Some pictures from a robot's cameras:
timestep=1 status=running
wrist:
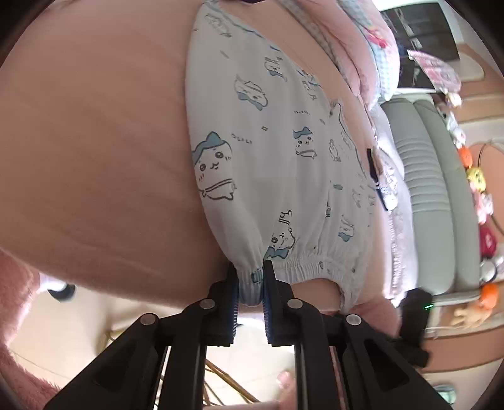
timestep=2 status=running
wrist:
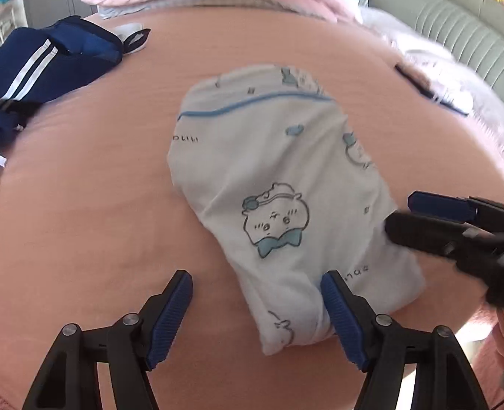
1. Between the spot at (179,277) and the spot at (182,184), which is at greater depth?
the spot at (182,184)
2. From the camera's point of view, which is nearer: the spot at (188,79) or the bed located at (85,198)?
the bed located at (85,198)
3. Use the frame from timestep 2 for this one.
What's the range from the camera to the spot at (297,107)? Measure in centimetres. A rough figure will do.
approximately 14 centimeters
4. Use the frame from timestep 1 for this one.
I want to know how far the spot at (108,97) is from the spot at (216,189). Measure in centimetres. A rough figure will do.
approximately 9 centimeters
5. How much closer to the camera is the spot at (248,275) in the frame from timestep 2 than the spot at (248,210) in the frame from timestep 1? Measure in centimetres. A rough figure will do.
2 centimeters
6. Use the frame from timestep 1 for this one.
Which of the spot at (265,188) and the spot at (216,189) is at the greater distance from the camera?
the spot at (265,188)
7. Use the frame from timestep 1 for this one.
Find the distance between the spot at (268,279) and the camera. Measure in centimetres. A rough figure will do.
approximately 10 centimeters
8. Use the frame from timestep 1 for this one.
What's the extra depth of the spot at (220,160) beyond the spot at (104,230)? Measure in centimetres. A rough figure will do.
approximately 4 centimeters
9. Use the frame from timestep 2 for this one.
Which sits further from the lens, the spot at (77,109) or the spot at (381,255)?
the spot at (77,109)
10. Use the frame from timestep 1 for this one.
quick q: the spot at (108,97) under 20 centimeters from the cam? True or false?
true
